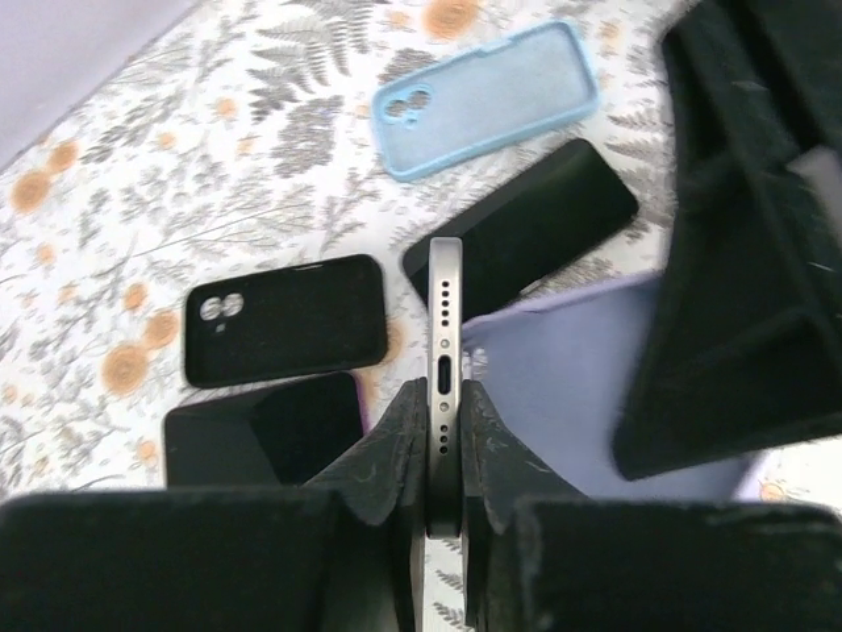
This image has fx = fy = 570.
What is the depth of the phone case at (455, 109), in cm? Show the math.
Physical span ≈ 15.8 cm
Edges: (374, 139), (589, 60)
Span in the image = √((589 − 374)² + (139 − 60)²) = 229 px
Distance from the camera = focal length × physical span / span in the image = 570 × 15.8 / 229 = 39.3 cm
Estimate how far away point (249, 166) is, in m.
0.43
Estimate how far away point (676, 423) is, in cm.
14.6
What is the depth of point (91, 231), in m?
0.46
